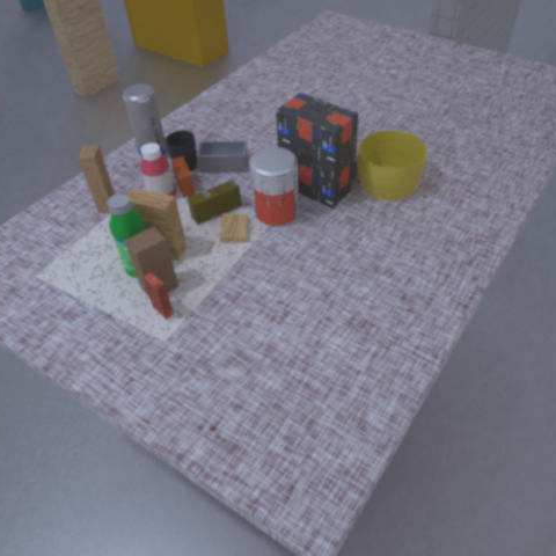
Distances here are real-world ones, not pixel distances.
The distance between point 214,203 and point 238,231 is 7 cm.
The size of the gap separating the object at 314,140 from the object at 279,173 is 3 cm.
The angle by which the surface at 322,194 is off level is 90 degrees.
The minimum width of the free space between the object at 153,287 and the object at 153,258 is 1 cm.
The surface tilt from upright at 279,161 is 90 degrees.
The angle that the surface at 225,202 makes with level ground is 90 degrees.
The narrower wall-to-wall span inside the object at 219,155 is 4 cm.
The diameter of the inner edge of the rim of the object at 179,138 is 5 cm.
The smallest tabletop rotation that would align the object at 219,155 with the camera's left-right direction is 1 degree.
